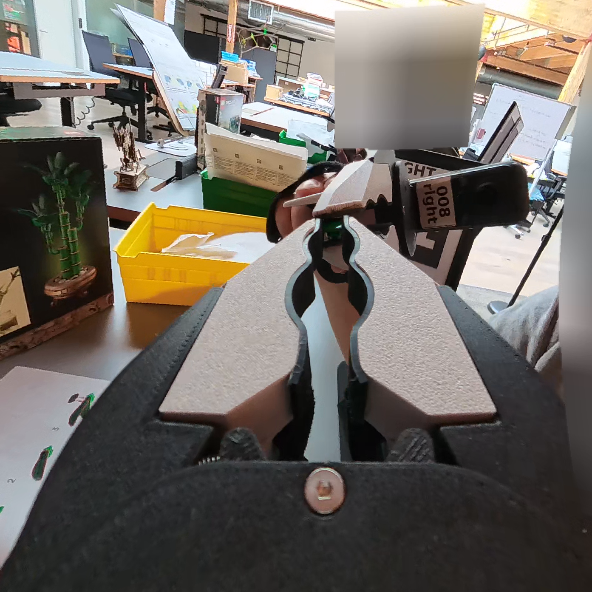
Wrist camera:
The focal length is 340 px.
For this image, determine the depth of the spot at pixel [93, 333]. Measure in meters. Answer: 0.537 m
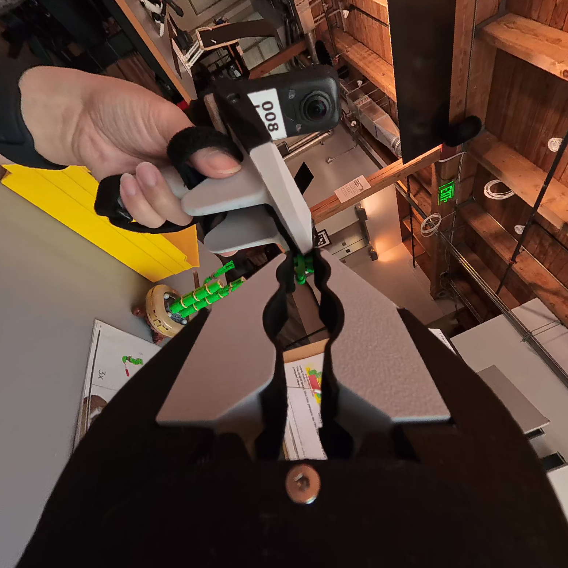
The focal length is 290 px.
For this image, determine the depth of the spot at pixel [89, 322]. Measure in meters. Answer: 0.439 m
